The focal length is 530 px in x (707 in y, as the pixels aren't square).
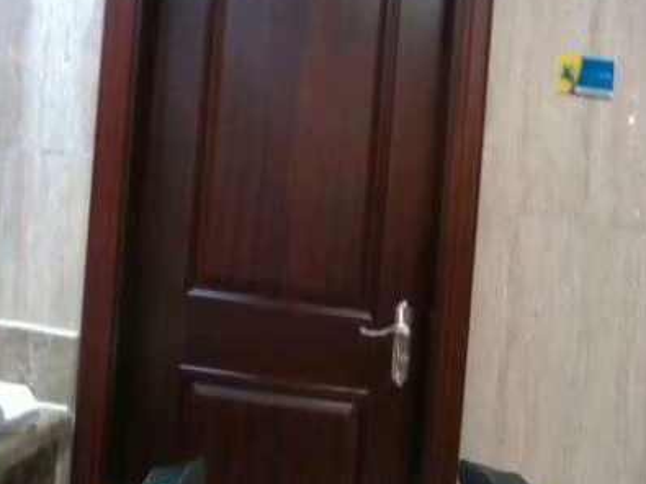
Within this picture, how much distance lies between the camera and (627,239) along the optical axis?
113.6 cm

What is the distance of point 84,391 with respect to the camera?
3.476 feet

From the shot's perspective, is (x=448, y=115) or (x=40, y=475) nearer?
(x=40, y=475)

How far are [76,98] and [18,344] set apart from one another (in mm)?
404

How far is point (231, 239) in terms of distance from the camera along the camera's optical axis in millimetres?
1211

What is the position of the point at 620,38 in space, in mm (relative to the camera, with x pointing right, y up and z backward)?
(628, 320, -1162)

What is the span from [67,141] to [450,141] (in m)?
0.812

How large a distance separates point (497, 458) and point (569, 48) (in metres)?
0.666

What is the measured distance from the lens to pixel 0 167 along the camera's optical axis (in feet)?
3.634

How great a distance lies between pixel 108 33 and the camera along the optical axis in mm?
1105

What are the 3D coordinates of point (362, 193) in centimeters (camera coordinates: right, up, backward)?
(8.8, 8.0, -122.4)

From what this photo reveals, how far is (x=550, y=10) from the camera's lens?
1.161 meters

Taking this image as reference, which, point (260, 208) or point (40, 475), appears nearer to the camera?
point (40, 475)

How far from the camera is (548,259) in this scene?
3.697 feet

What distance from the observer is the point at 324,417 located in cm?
118.8

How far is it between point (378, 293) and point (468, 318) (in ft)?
0.688

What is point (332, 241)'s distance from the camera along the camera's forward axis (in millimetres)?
1217

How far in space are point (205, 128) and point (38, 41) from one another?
1.212ft

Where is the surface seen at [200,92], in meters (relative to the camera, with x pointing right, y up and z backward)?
(-0.282, 0.255, -1.228)

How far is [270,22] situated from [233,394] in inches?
25.45
